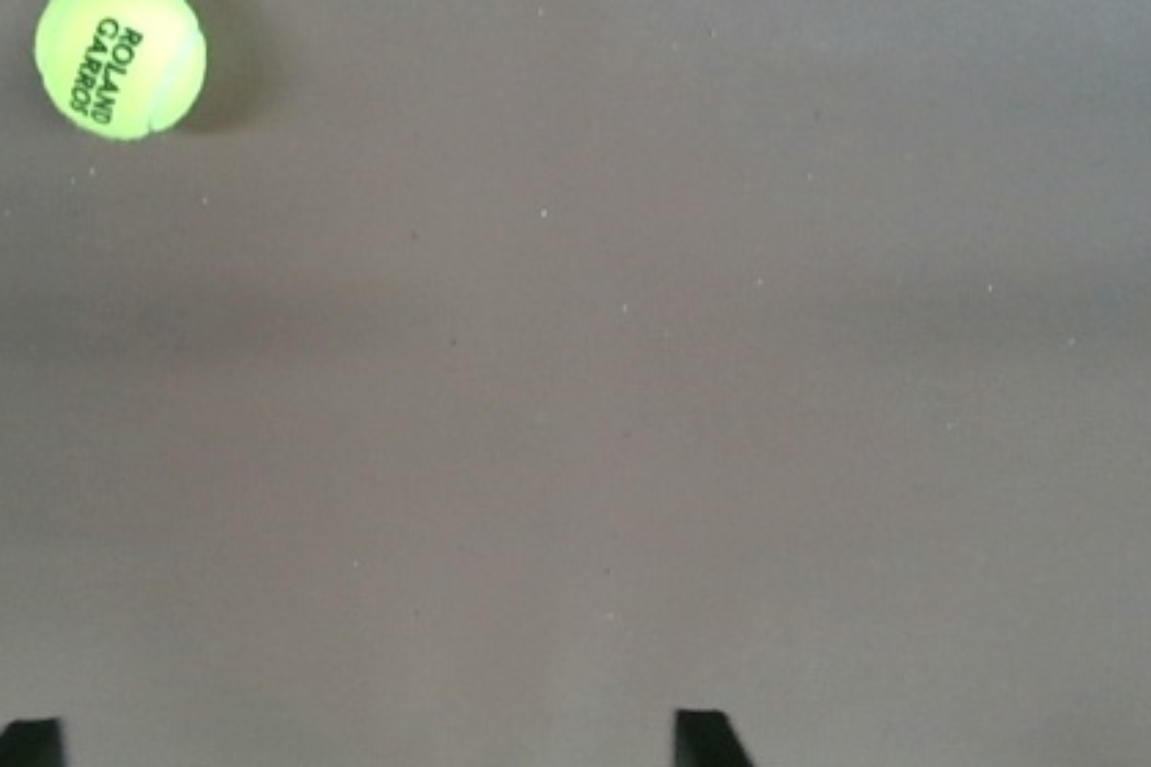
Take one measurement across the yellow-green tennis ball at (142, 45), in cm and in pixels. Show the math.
Actual size ≈ 6.6 cm
Endpoints: (42, 79), (198, 27)
Size in pixels = √((198 - 42)² + (79 - 27)²) = 164 px
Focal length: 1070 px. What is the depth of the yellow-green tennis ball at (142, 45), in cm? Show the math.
Distance from the camera = focal length × actual size / size in pixels = 1070 × 6.6 / 164 = 43.1 cm
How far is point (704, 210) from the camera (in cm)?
50.0
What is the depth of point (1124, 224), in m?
0.500
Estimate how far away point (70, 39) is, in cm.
41.8
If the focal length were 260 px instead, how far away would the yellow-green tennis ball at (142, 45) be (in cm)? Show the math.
Distance from the camera = focal length × actual size / size in pixels = 260 × 6.6 / 164 = 10.5 cm
